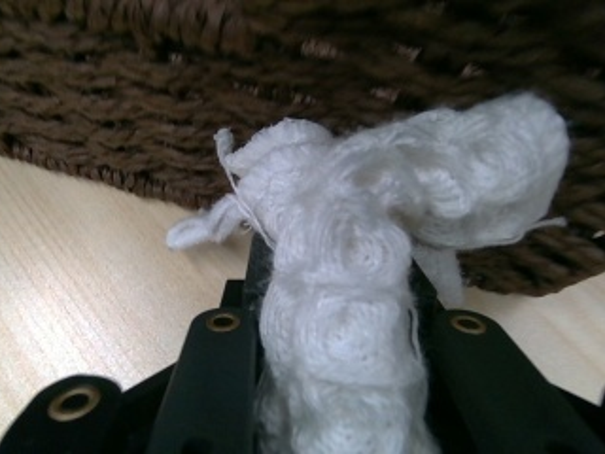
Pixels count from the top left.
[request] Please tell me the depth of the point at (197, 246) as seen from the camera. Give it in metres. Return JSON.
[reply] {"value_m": 0.128}
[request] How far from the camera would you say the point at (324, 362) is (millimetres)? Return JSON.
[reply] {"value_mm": 64}
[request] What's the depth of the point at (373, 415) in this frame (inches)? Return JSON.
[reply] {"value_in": 2.4}
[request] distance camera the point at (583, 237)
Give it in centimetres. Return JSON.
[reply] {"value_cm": 9.3}
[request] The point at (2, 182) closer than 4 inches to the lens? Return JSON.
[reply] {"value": false}
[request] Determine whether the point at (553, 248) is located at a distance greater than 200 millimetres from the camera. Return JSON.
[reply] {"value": false}
